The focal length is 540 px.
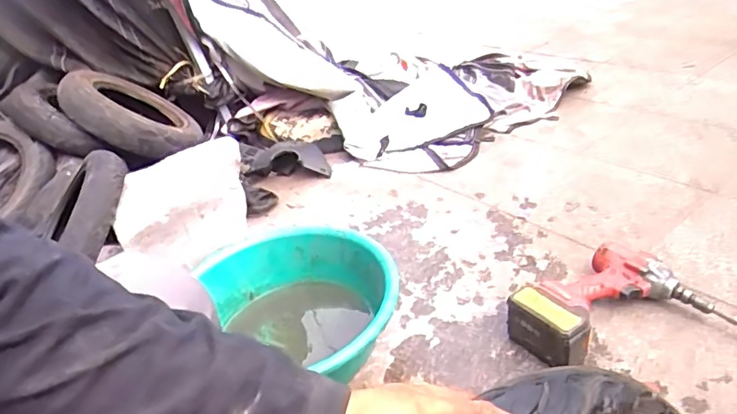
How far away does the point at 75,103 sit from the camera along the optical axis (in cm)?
120.5

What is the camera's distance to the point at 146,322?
0.31m

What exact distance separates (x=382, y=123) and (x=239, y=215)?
64.8 centimetres

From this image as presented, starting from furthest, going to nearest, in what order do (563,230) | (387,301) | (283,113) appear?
1. (283,113)
2. (563,230)
3. (387,301)

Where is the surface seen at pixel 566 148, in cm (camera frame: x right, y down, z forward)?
(49.0, -14.6, 132.9)

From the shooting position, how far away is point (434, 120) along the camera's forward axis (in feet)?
4.84

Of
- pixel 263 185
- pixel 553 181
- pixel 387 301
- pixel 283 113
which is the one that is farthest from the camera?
pixel 283 113

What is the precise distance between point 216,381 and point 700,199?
1.06 meters

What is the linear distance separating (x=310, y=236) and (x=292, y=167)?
1.575 ft

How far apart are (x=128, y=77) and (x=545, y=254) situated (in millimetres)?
1153

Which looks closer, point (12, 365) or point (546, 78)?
point (12, 365)

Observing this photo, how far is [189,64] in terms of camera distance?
4.653 ft

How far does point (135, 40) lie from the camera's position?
1385 mm

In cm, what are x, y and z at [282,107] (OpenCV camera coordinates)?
(-24.0, -28.0, 149.9)

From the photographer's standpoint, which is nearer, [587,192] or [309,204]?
[587,192]

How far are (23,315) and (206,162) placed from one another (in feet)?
2.70

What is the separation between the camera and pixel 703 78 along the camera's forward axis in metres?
1.57

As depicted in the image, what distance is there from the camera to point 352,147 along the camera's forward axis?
1404 mm

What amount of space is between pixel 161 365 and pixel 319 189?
1.03 meters

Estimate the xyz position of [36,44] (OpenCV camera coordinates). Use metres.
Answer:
(-0.906, -0.443, 1.460)

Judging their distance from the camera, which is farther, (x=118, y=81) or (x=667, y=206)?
(x=118, y=81)

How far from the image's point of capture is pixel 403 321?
0.88 metres

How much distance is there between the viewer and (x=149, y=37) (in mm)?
1380
